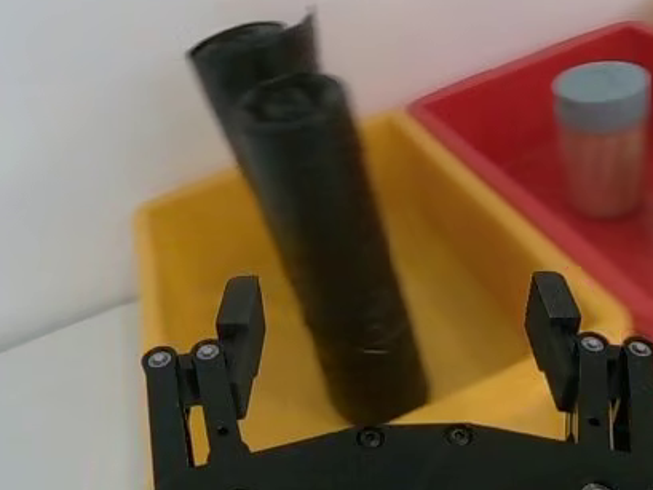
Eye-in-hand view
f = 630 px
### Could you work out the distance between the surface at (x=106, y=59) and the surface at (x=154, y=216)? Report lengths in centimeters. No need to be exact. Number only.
9

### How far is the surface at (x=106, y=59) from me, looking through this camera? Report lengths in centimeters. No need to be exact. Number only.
37

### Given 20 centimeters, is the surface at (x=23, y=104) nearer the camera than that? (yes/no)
No.

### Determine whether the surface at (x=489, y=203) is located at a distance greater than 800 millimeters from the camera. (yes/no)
No.

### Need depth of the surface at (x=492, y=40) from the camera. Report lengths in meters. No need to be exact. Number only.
0.44

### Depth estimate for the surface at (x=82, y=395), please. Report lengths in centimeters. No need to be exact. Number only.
39

